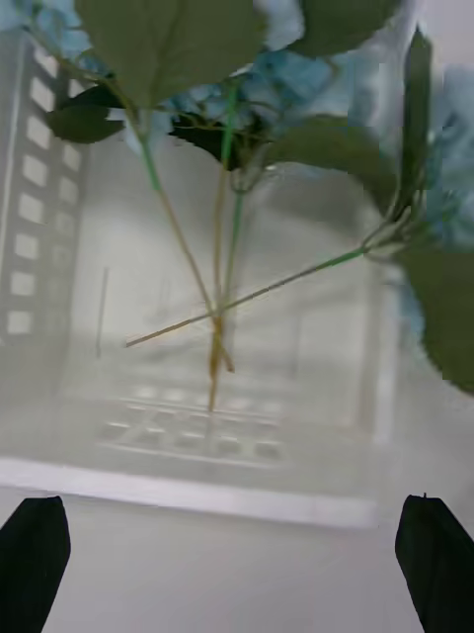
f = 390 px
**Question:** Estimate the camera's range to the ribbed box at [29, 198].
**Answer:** about 10.0 inches

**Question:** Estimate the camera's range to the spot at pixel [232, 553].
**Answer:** about 12.5 inches

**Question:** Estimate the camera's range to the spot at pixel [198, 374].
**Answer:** about 12.2 inches

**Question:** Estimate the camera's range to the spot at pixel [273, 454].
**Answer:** about 9.5 inches

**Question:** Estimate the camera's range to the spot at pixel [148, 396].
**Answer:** about 12.2 inches

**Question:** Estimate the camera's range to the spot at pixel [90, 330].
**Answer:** about 12.4 inches

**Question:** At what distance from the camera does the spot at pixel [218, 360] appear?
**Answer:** about 12.2 inches

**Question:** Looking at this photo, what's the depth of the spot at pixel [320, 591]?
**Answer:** about 12.3 inches

